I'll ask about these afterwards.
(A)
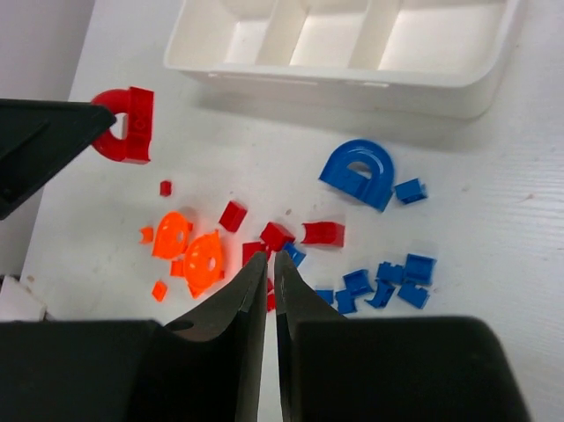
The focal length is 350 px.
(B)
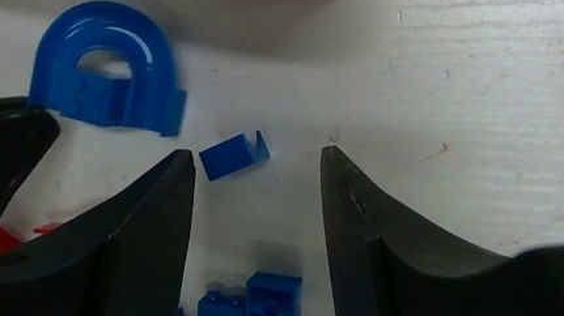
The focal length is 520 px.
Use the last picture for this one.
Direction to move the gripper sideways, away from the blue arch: right.
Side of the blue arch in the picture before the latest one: right.
